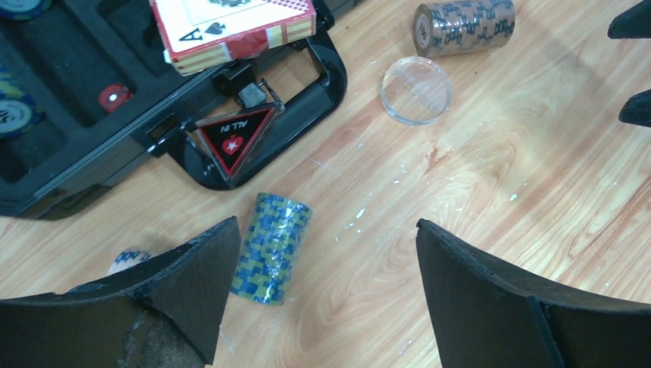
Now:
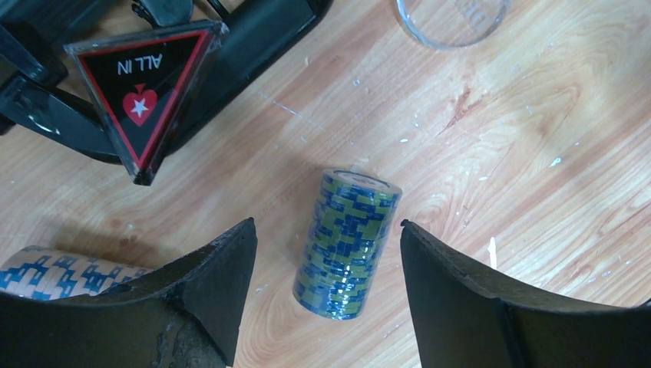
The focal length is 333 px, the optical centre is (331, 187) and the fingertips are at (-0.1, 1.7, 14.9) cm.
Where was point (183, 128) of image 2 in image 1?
[252, 164]
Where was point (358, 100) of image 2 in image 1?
[363, 156]
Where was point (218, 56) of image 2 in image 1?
[274, 126]
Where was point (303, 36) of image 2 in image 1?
[326, 116]
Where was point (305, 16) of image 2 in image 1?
[327, 104]
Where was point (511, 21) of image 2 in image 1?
[456, 108]
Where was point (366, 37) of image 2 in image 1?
[365, 119]
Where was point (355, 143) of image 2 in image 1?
[362, 184]
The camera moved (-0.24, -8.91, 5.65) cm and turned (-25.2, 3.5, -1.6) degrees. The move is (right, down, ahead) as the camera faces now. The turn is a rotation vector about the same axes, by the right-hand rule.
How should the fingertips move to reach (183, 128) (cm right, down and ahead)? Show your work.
Same point in image 1: (252, 164)
Lens distortion: small
With the camera's turn undone = (252, 164) rotated by (25.2, -3.5, 1.6) degrees = (220, -4)
Parallax in y = -4 - 128 = -132 px
Pixels from centre = -4 - 187 = -191 px
Depth = (focal length * move down - pixels from centre * move ahead) / parallax = (333 * (-8.91) - (-191) * 5.65) / (-132) = (-2967.03 - (-1079.15)) / (-132) = -1887.88 / (-132) = 14.3 cm
Right of the camera = (x - centre x) * depth / focal length = (183 - 331) * 14.3 / 333 = -6.4 cm
Down from the camera = (y - centre y) * depth / focal length = (128 - 187) * 14.3 / 333 = -2.5 cm
From the fingertips = (right, down, depth) - fingertips = (-6.4, -2.5, 14.3) - (-0.1, 1.7, 14.9) = (-6.3, -4.2, -0.6) cm
If I closed now, would that point be between the fingertips? no
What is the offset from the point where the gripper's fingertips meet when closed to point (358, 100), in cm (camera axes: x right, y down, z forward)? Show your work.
Same point in image 1: (363, 156)
Lens distortion: small
With the camera's turn undone = (363, 156) rotated by (25.2, -3.5, 1.6) degrees = (349, -8)
Parallax in y = -8 - 100 = -108 px
Pixels from centre = -8 - 187 = -195 px
Depth = (focal length * move down - pixels from centre * move ahead) / parallax = (333 * (-8.91) - (-195) * 5.65) / (-108) = (-2967.03 - (-1101.75)) / (-108) = -1865.28 / (-108) = 17.3 cm
Right of the camera = (x - centre x) * depth / focal length = (358 - 331) * 17.3 / 333 = 1.4 cm
Down from the camera = (y - centre y) * depth / focal length = (100 - 187) * 17.3 / 333 = -4.5 cm
From the fingertips = (right, down, depth) - fingertips = (1.4, -4.5, 17.3) - (-0.1, 1.7, 14.9) = (1.5, -6.2, 2.4) cm
If I closed now, would that point be between the fingertips? no
